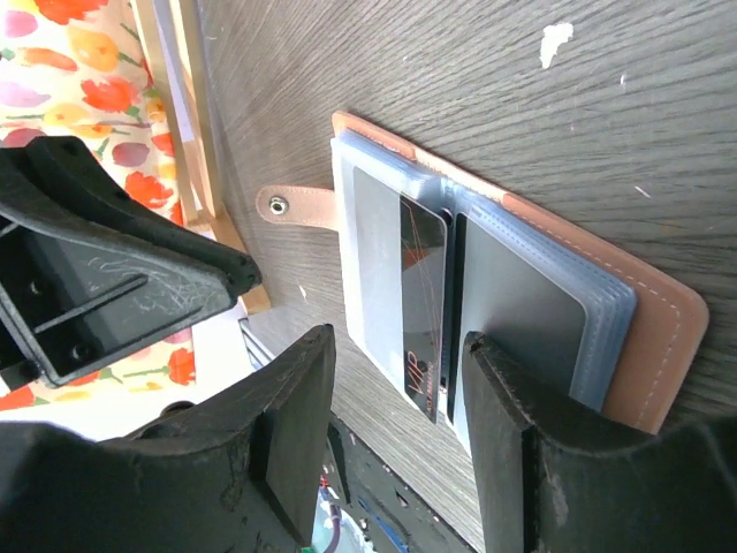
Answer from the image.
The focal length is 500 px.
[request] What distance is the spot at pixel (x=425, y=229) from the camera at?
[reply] 15 cm
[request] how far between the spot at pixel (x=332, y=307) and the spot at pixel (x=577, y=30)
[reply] 23 cm
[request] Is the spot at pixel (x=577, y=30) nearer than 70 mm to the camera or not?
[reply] no
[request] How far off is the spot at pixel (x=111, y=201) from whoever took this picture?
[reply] 22 cm
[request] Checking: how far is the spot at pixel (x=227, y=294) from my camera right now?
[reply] 19 cm
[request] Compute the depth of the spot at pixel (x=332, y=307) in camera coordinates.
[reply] 31 cm
